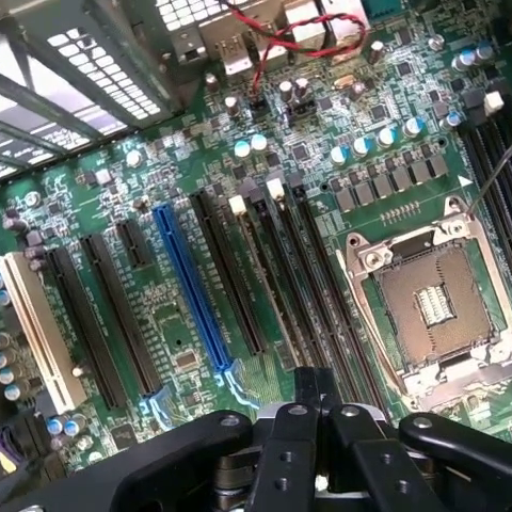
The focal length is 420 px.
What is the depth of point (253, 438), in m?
0.105
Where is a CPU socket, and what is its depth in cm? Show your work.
Pixel: (437, 304)
Edge pixels: (408, 232), (466, 392)
Size in pixels = √((466 − 408)² + (392 − 232)²) = 170 px
Actual size ≈ 8.8 cm
Depth = focal length × actual size / size in pixels = 420 × 8.8 / 170 = 21.7 cm
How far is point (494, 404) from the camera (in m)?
0.226
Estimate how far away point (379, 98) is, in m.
0.220
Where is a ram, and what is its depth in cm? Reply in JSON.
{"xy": [271, 282], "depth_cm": 22.2}
